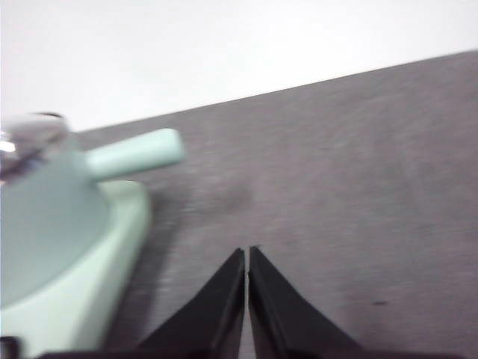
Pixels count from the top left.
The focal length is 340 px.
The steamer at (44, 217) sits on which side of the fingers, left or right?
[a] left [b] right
[a]
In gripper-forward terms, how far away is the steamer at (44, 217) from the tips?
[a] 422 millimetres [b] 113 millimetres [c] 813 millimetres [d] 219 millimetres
[b]
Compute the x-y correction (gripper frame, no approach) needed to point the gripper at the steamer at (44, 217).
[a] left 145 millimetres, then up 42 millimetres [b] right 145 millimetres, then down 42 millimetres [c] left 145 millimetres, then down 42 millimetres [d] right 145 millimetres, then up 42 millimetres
[c]
